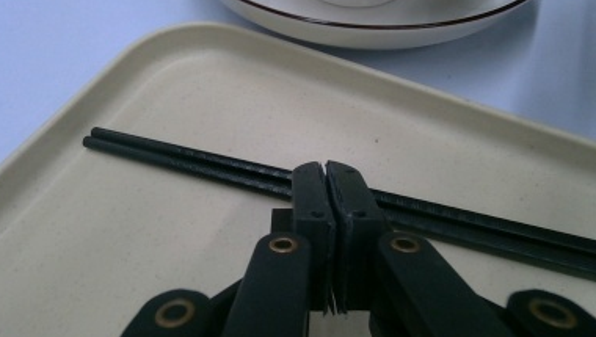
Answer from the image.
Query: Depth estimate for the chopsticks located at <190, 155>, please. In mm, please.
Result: 120
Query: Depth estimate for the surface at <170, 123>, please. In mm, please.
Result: 131
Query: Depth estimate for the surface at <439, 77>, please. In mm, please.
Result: 149
